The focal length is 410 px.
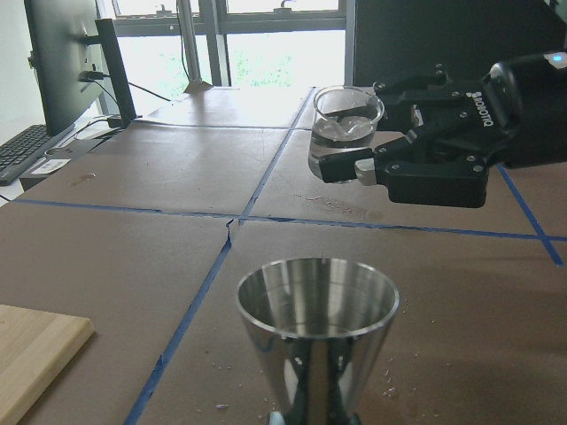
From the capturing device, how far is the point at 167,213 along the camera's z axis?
2.045 ft

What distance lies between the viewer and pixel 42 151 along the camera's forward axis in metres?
1.111

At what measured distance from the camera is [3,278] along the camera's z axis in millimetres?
499

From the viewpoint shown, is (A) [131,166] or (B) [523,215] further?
(A) [131,166]

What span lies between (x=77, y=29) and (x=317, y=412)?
1048 millimetres

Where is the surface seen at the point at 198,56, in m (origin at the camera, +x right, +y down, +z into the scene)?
(-0.264, -0.488, 1.265)

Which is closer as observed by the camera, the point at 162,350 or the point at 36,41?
the point at 162,350

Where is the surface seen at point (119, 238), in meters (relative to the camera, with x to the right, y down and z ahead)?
(-0.226, 0.033, 0.566)

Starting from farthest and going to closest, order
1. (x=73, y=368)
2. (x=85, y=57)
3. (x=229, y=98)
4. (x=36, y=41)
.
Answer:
1. (x=229, y=98)
2. (x=85, y=57)
3. (x=36, y=41)
4. (x=73, y=368)

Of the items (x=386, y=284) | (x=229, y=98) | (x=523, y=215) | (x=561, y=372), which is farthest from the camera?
(x=229, y=98)

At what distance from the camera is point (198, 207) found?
0.636 metres

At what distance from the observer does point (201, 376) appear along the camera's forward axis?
14.33 inches

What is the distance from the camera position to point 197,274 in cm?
49.1

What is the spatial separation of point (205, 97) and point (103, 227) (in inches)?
28.49

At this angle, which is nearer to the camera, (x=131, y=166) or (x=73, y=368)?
(x=73, y=368)

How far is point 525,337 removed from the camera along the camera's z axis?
15.18 inches

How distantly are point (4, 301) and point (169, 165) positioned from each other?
1.282 ft

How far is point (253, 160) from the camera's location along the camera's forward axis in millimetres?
789

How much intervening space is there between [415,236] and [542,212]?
19.9 centimetres

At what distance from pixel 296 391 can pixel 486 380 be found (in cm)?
21.6

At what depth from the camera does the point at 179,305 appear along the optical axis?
446 millimetres

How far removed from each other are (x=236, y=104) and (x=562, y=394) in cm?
98.9

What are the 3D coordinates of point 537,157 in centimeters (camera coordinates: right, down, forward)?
(15.1, -3.4, 24.5)
